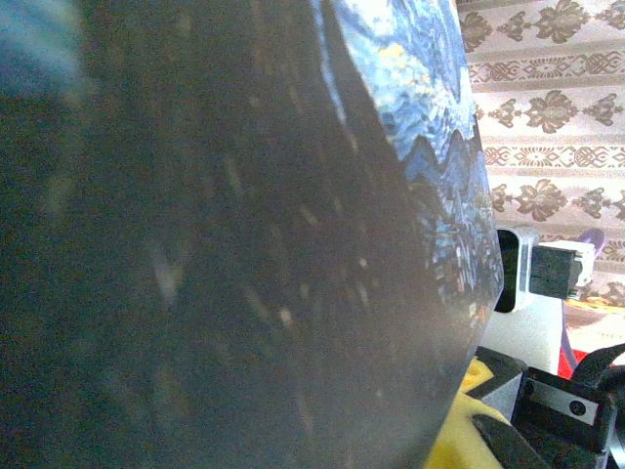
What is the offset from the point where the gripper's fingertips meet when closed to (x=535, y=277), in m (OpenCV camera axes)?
(0.100, -0.014, 0.082)

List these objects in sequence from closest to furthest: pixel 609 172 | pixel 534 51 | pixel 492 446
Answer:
1. pixel 492 446
2. pixel 609 172
3. pixel 534 51

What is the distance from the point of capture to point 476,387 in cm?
14.0

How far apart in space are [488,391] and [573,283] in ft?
0.250

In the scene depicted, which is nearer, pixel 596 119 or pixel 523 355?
pixel 523 355

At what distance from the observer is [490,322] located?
19.3cm

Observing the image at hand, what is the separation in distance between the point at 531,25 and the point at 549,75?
3.50 inches

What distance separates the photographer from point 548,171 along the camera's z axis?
60.9 centimetres

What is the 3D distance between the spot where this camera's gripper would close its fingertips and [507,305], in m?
0.122

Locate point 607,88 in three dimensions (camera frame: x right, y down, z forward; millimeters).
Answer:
(444, -223, 573)

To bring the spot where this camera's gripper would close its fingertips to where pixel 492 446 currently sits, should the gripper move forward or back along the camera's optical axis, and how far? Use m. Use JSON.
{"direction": "back", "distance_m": 0.038}

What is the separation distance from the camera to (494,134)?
643 millimetres

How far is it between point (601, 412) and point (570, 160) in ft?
1.832

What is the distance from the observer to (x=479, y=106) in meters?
0.651

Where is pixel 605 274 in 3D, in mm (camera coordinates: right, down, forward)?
(446, 60, 578)

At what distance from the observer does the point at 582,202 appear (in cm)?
59.0

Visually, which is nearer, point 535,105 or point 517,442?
point 517,442

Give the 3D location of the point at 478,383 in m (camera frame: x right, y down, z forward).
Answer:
(0.061, 0.056, 0.142)

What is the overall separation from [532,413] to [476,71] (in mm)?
632

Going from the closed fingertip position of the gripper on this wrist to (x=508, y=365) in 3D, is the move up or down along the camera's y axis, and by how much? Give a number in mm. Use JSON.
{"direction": "down", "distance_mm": 21}

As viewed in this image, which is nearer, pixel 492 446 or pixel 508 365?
pixel 492 446

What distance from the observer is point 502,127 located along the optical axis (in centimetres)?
63.7

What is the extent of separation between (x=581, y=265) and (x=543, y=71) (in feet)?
1.868

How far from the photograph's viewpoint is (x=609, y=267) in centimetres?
57.5

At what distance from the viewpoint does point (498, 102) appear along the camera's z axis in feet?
2.097

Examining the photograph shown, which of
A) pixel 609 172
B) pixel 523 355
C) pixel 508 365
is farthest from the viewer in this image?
pixel 609 172

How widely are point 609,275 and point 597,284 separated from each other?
0.022m
